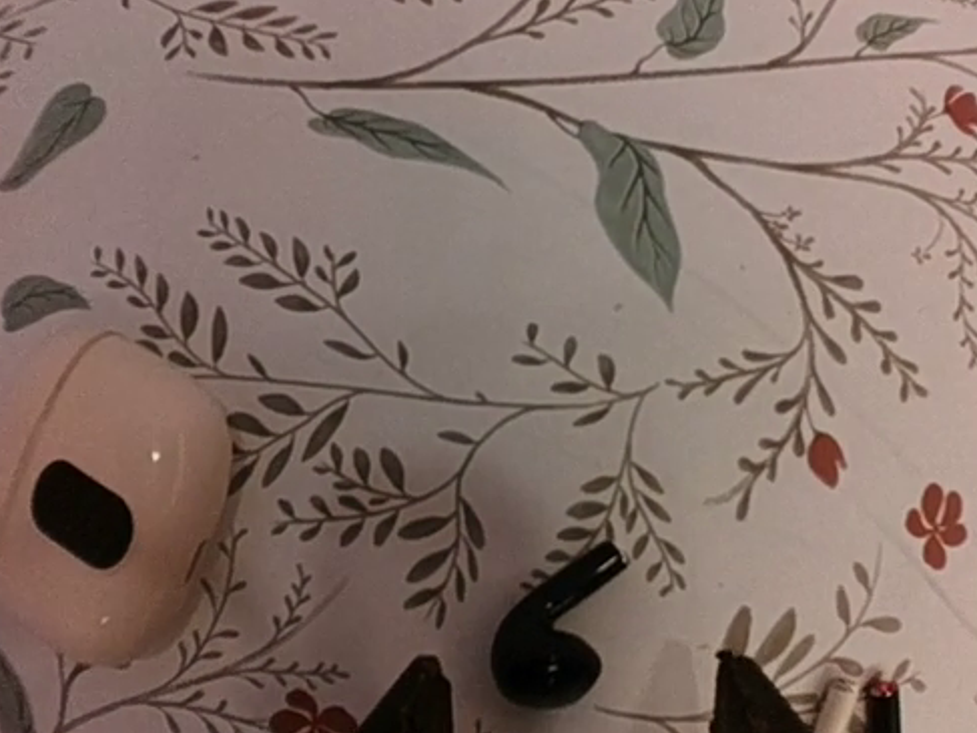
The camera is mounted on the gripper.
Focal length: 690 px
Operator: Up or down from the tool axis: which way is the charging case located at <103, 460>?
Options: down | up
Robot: up
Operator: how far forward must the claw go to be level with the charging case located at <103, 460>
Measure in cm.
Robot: 0.6cm
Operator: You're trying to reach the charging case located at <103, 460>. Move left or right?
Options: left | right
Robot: left
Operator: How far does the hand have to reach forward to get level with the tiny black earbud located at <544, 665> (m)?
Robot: 0.006m
